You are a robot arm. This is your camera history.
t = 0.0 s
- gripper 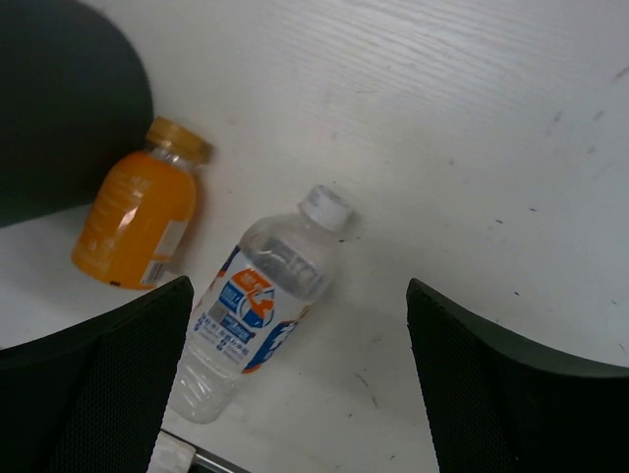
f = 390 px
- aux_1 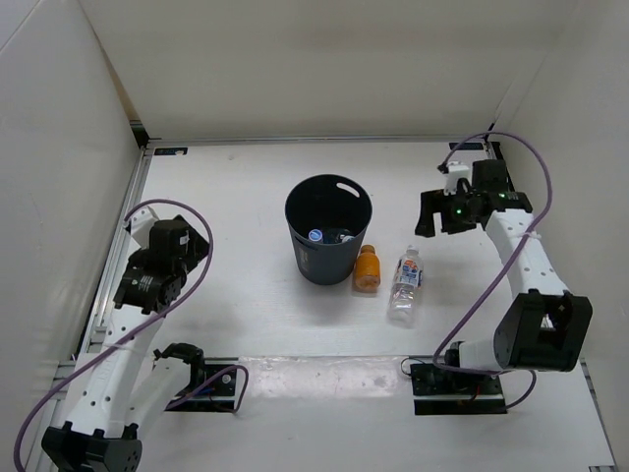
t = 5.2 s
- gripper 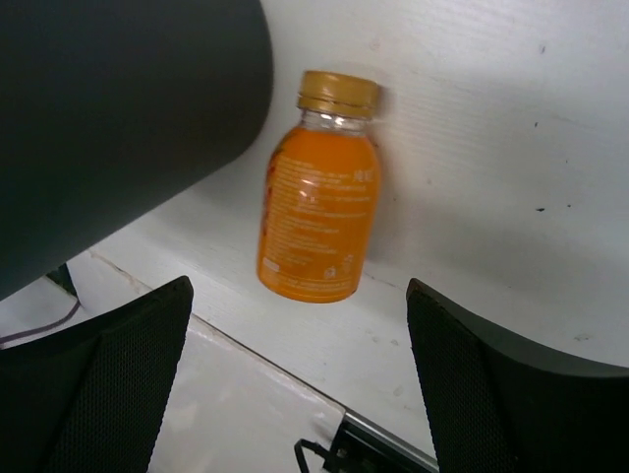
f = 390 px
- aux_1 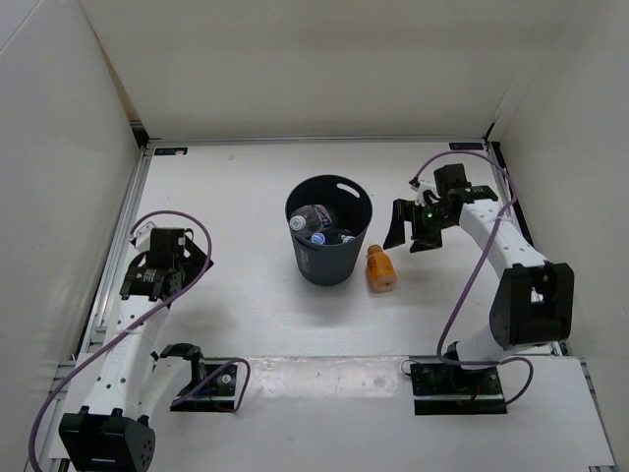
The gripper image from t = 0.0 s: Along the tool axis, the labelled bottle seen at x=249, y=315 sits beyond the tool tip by 4cm.
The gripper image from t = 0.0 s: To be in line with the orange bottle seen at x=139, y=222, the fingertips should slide 11cm to the left.
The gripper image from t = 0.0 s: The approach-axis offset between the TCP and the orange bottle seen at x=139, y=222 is 9cm.
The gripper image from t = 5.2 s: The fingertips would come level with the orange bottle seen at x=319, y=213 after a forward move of 5cm.
